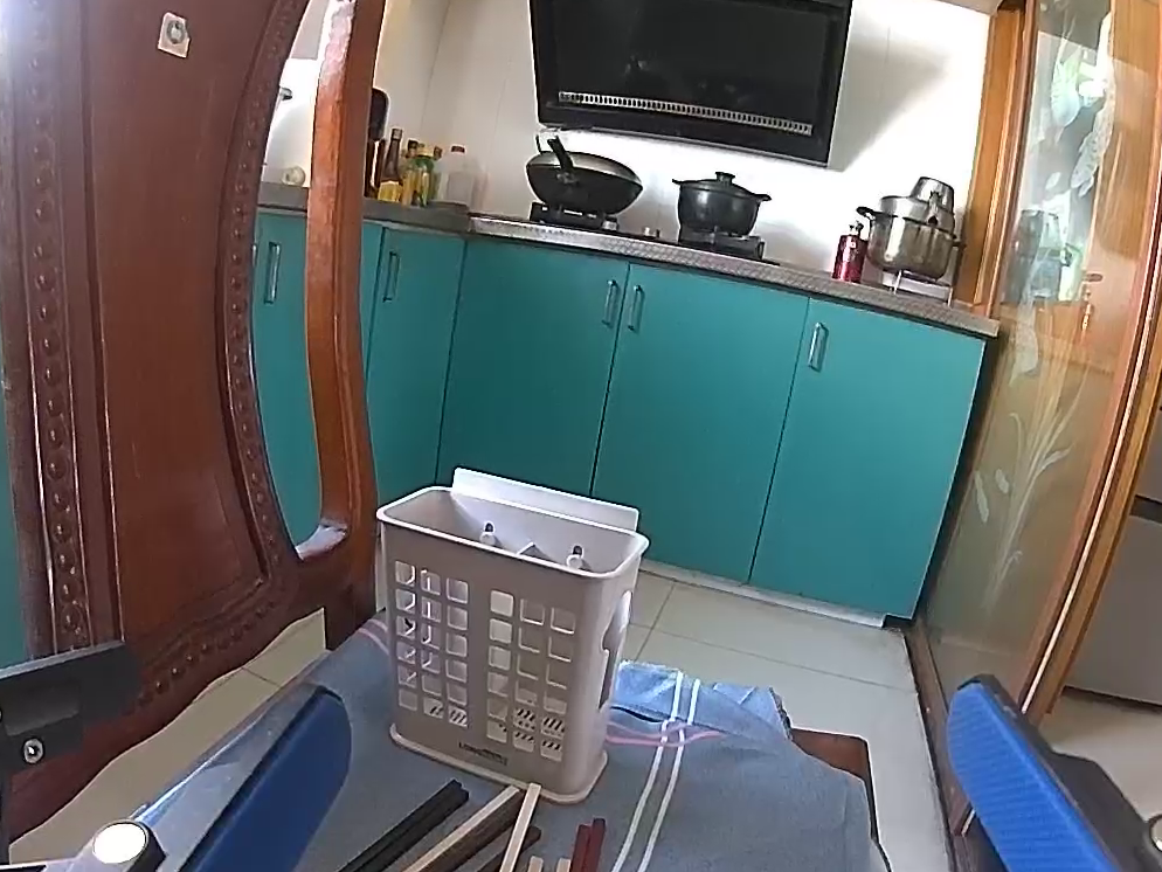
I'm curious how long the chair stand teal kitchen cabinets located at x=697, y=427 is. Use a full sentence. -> The physical length of the chair stand teal kitchen cabinets located at x=697, y=427 comes to roughly 70 cm.
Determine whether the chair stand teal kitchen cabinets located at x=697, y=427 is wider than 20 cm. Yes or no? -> yes
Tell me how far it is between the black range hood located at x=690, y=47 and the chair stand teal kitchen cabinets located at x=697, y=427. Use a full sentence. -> The vector from the black range hood located at x=690, y=47 to the chair stand teal kitchen cabinets located at x=697, y=427 has a length of 107 cm.
